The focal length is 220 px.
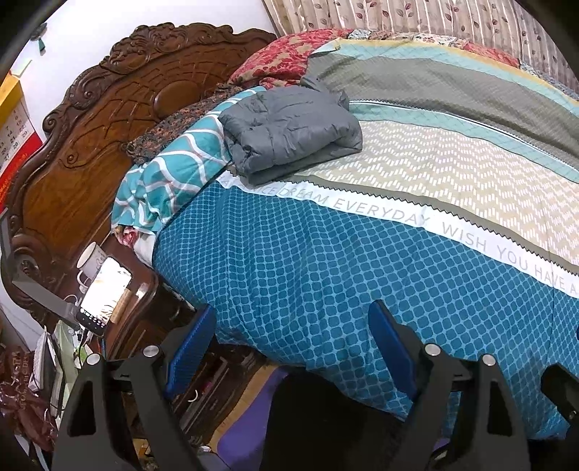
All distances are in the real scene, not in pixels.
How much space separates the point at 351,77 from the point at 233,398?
45.01 inches

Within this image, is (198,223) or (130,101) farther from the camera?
(130,101)

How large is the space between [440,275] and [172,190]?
19.54 inches

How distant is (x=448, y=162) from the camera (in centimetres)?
29.7

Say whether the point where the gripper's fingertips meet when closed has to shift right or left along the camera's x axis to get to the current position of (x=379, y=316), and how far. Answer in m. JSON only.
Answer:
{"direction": "right", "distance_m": 0.046}

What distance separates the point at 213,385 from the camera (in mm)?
571

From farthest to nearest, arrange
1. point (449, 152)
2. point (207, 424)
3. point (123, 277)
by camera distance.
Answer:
point (207, 424) → point (123, 277) → point (449, 152)

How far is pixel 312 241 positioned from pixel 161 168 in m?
0.365

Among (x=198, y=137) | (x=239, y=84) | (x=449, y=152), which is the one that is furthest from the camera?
(x=239, y=84)

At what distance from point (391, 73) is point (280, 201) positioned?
54.5 centimetres

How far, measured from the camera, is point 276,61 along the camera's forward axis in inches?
23.07

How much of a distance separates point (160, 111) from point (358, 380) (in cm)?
95.7

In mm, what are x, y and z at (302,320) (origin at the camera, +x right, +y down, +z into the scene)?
(13, 77, 226)

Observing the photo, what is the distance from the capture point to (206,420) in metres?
0.555

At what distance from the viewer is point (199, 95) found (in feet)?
2.386

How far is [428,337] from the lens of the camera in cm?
16.7

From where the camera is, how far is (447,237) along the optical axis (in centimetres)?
22.3

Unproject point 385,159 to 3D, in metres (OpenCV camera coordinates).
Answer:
(0.174, -0.160, 0.359)

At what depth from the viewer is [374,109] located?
49.3cm

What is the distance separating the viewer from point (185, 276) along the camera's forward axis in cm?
33.3

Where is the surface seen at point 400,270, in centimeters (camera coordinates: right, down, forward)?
(12.1, 2.5, 22.3)

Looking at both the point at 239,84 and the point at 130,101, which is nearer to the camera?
the point at 130,101

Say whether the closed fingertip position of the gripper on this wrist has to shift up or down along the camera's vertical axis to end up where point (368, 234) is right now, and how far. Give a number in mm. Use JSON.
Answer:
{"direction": "up", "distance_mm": 50}

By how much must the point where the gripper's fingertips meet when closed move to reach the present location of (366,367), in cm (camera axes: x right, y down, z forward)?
(7.2, 7.8, 4.9)

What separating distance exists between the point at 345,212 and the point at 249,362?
633 mm

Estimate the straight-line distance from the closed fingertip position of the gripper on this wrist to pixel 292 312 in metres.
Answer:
0.113

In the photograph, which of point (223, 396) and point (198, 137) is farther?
point (223, 396)
